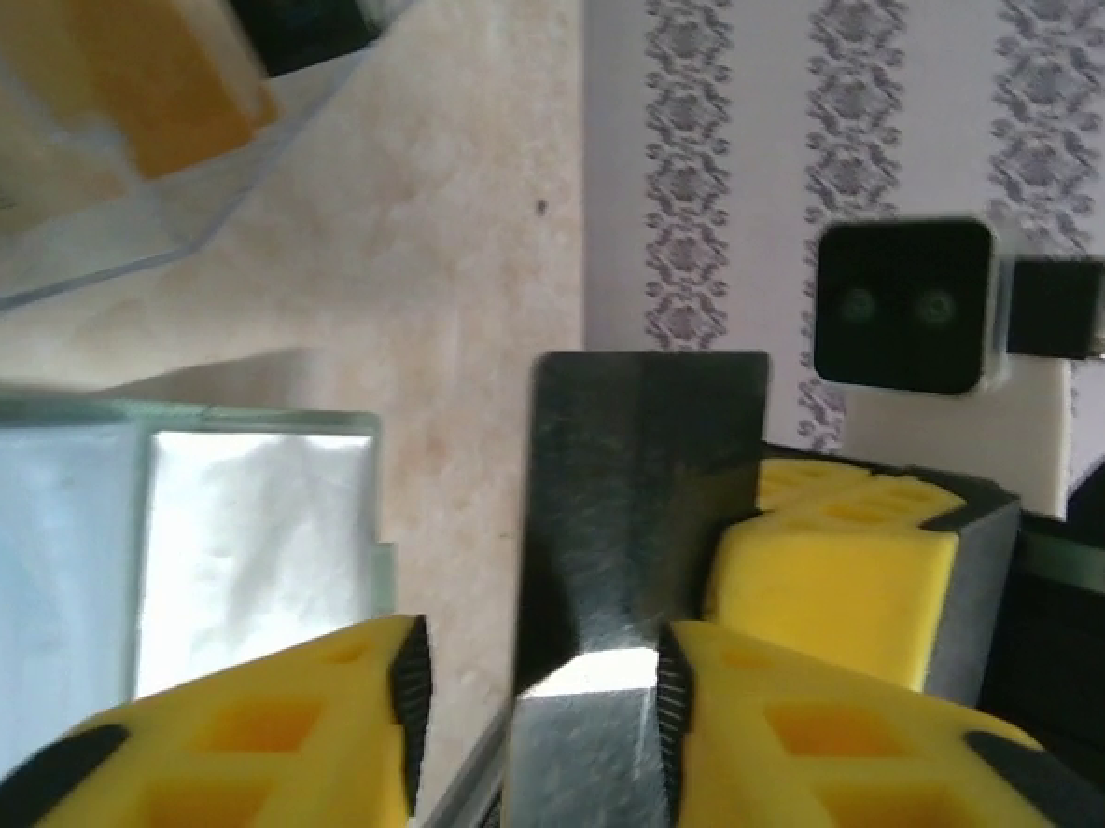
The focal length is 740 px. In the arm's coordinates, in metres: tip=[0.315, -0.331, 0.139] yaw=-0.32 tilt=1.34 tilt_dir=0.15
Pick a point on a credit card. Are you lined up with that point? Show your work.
Credit card: at (633, 493)
Spot straight below the gripper: (536, 653)
Offset right in the picture ≈ 0.010 m
Offset up in the picture ≈ 0.020 m
Picture right, in the arm's axes = (cos(yaw), sin(yaw)) = (cos(-0.32), sin(-0.32)) = (0.949, -0.315)
Picture up, in the arm's axes = (-sin(yaw), cos(yaw)) = (0.315, 0.949)
Move = offset right * picture right + offset up * picture up = 0.010 * (0.949, -0.315) + 0.020 * (0.315, 0.949) = (0.016, 0.016) m
Target = tip + move = (0.315, -0.331) + (0.016, 0.016) = (0.331, -0.315) m
Distance to move = sqrt(0.016^2 + 0.016^2) = 0.023 m
Lined up (within 0.02 m)? 0.023 >= 0.02, so no
